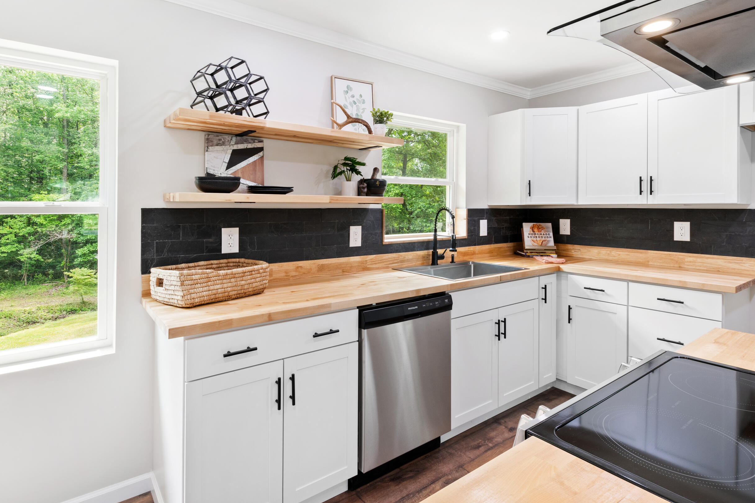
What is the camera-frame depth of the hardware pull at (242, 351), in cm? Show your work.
Opposite edges: (223, 355), (256, 347)
True size across the line of sight ≈ 13.0 cm
Apparent size = √((256 - 223)² + (355 - 347)²) = 34 px
Focal length ≈ 390 px
Distance from the camera = focal length × true size / apparent size = 390 × 13.0 / 34 = 149.1 cm
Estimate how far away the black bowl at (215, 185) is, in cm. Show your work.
Opposite edges: (195, 182), (240, 183)
True size across the line of sight ≈ 21.8 cm
Apparent size = √((240 - 195)² + (183 - 182)²) = 45 px
Distance from the camera = focal length × true size / apparent size = 390 × 21.8 / 45 = 188.9 cm
